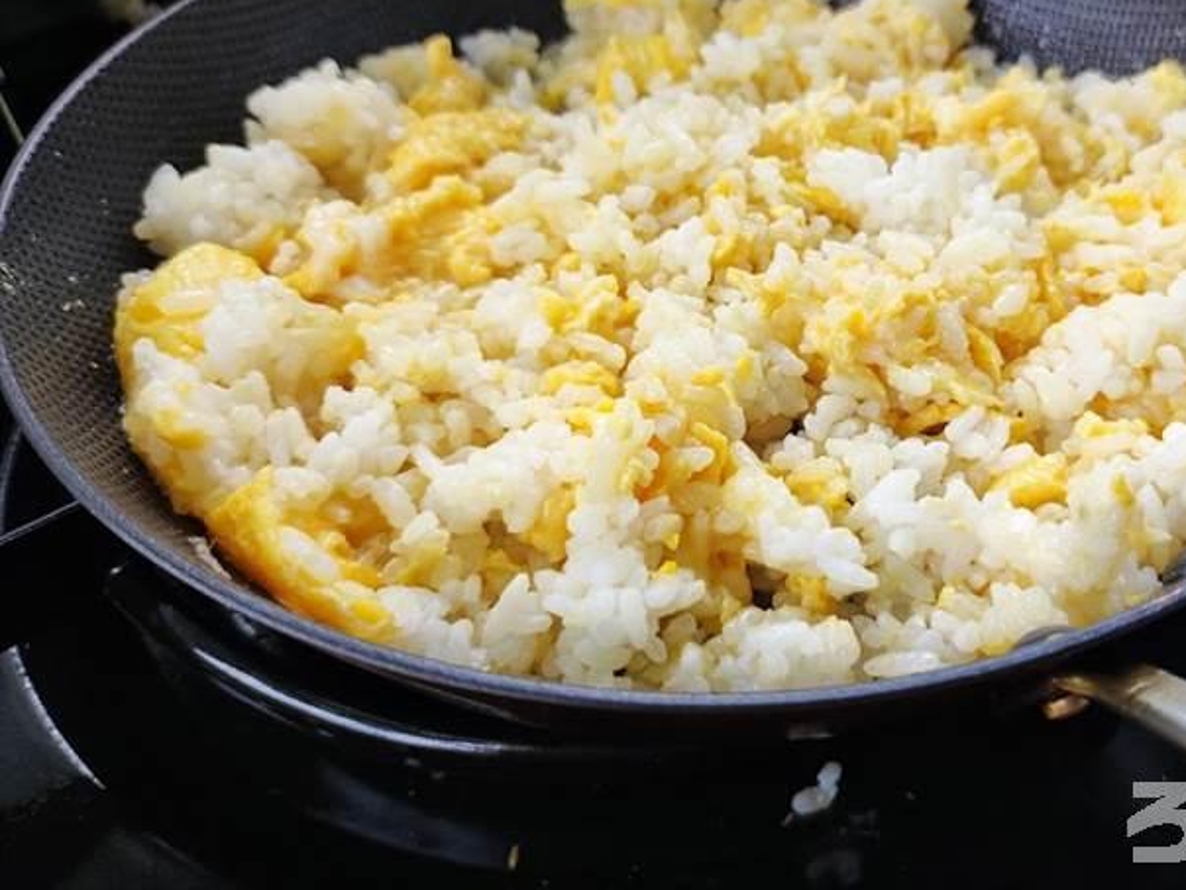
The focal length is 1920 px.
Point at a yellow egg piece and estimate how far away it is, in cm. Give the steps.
Pixel: (297, 558)
Endpoints: (222, 500), (387, 631)
Size in pixels = sqrt((387 - 222)^2 + (631 - 500)^2) = 211 px
Actual size: about 3.2 cm
Depth = focal length * actual size / size in pixels = 1920 * 3.2 / 211 = 29.1 cm
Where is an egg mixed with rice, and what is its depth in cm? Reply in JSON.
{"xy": [725, 338], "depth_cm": 33.0}
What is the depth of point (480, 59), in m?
0.412
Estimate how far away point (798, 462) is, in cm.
32.3
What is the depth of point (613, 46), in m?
0.406
